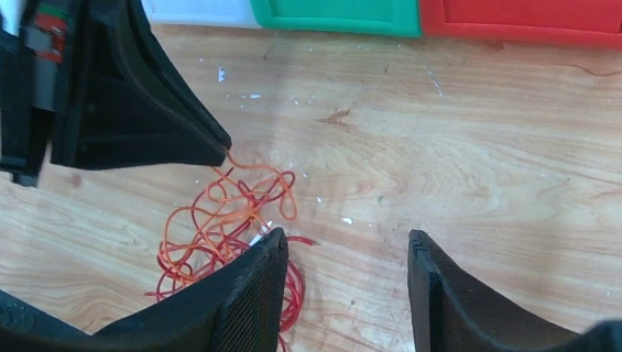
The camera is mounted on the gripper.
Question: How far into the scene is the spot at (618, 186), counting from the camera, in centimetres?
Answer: Approx. 23 centimetres

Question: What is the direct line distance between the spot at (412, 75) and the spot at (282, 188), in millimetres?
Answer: Approx. 117 millimetres

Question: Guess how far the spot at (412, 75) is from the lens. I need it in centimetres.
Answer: Approx. 30 centimetres

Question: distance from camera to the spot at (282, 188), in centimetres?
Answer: Approx. 33 centimetres

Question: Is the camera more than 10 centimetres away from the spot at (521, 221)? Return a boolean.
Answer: True

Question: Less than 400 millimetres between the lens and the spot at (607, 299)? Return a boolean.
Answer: True

